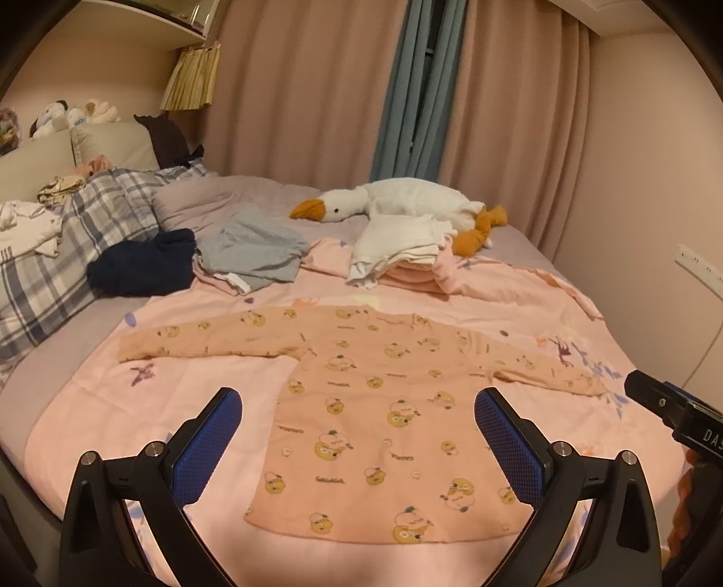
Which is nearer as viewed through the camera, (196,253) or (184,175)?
(196,253)

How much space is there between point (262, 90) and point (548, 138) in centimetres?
164.3

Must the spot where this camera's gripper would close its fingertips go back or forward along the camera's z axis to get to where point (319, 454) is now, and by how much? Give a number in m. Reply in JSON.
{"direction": "forward", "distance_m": 0.176}

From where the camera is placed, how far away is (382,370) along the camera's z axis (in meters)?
0.460

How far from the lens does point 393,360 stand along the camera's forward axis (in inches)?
19.21

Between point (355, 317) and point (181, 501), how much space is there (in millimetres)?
530

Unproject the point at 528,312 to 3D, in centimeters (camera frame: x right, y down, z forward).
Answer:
(49.7, 0.6, 72.1)

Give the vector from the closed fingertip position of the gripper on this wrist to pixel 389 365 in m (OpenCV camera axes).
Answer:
(0.050, 0.061, 0.343)

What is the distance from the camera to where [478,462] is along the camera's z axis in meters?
0.316

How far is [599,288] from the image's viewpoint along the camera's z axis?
1107 millimetres

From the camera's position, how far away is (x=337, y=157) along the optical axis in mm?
1323

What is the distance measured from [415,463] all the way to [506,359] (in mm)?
339

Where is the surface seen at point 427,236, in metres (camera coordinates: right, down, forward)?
(0.174, -0.192, 0.694)

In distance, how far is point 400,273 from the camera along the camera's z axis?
0.712 metres

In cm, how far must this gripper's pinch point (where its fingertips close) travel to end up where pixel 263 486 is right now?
23.2

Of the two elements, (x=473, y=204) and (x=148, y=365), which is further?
(x=473, y=204)

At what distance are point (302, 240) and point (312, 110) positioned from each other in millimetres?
980

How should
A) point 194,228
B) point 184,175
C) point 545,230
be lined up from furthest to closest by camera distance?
point 545,230 > point 184,175 > point 194,228

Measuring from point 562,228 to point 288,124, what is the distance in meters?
1.761

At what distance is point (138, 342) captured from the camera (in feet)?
1.274

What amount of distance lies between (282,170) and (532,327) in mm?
1398

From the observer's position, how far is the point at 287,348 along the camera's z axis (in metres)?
0.462

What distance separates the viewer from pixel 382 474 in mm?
292

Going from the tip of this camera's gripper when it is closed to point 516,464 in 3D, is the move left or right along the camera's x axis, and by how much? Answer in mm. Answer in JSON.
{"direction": "right", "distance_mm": 51}

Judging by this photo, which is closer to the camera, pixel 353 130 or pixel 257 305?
pixel 257 305

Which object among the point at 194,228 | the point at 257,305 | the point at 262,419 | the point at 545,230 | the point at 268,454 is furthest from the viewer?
the point at 545,230

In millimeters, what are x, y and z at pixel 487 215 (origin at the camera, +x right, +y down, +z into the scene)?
(480, -360, 936)
